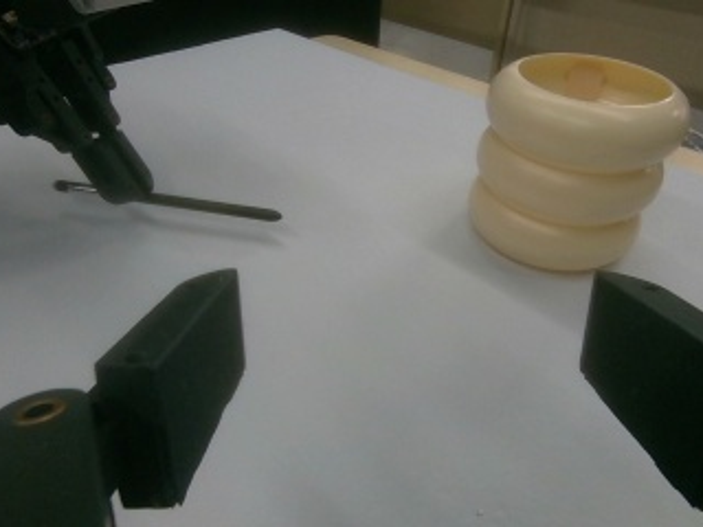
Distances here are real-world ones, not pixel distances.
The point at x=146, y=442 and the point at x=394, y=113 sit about 16.6 inches from each other.
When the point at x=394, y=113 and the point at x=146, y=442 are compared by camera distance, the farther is the point at x=394, y=113.
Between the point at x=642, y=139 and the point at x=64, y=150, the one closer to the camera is the point at x=642, y=139.
